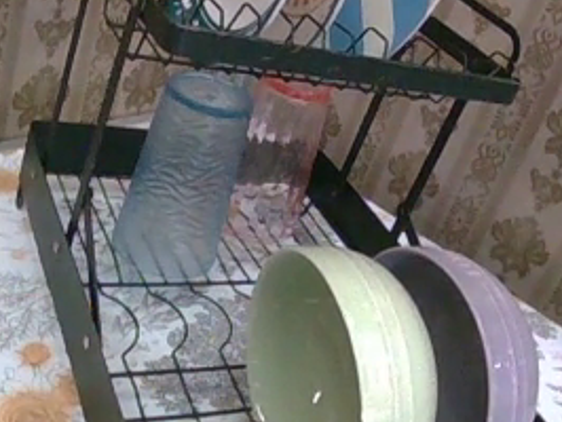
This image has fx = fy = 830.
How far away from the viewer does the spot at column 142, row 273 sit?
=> around 629 millimeters
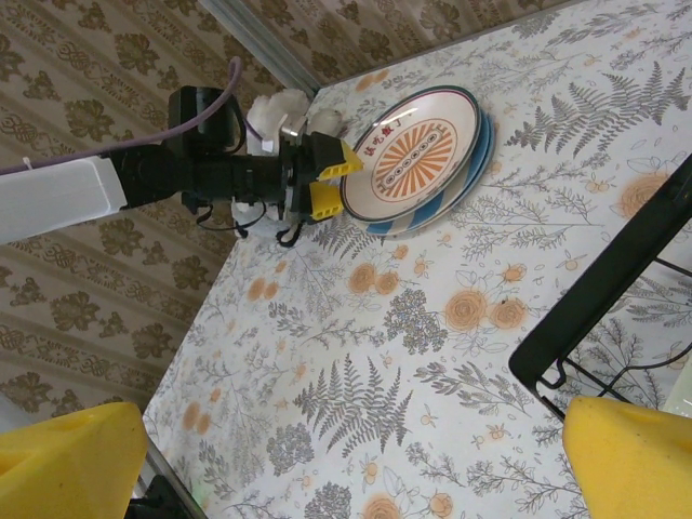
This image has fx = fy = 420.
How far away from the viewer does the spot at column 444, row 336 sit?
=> around 392 millimeters
